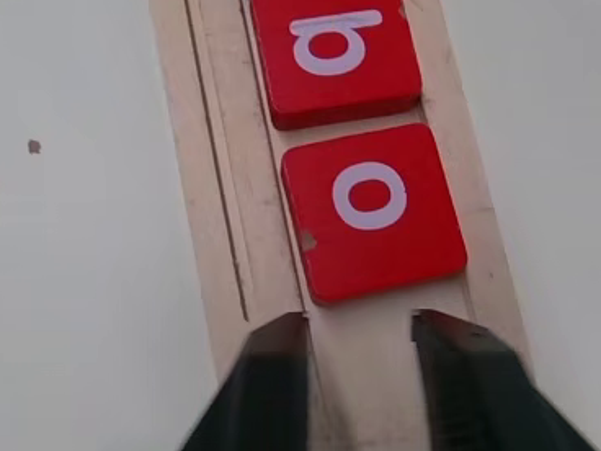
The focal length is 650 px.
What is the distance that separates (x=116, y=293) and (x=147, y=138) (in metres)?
0.036

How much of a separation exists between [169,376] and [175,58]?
0.217 ft

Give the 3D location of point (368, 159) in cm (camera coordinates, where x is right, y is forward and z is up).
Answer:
(1.3, 12.3, 1.2)

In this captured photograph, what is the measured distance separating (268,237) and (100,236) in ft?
0.132

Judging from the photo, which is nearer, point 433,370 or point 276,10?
point 433,370

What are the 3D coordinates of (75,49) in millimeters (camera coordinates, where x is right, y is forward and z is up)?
(-51, 150, 40)

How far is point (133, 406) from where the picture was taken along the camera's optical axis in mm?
132

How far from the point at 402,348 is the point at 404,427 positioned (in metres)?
0.014

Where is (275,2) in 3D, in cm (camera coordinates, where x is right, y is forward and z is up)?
(-0.5, 12.8, 4.3)

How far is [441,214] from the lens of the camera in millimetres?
121

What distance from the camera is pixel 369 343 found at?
12.0 cm

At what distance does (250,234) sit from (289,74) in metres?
0.031

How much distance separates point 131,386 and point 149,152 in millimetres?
51

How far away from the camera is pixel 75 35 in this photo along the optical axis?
0.493ft

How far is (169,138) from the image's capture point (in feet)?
0.478

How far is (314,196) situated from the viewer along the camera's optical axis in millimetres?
120

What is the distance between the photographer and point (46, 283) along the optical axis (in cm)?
13.7

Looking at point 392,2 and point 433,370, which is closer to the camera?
point 433,370

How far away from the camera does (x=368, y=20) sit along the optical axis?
0.128 meters

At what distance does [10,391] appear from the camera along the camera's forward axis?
0.131 metres

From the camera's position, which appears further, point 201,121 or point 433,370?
point 201,121
